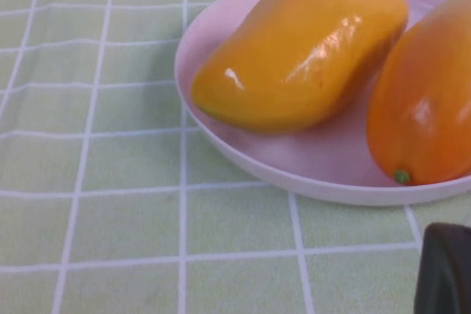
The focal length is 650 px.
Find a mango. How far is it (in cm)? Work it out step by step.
Position in the image: (317, 37)
Edges: (255, 6), (354, 97)
Size in the image = sqrt((354 - 255)^2 + (97 - 6)^2) = 134 px
Real size ≈ 6.2 cm
Depth = focal length * real size / size in the image = 650 * 6.2 / 134 = 30.1 cm
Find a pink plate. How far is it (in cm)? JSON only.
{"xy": [325, 162], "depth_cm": 29.0}
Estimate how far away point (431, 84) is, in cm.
24.8
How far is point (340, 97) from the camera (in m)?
0.29
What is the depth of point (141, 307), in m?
0.24
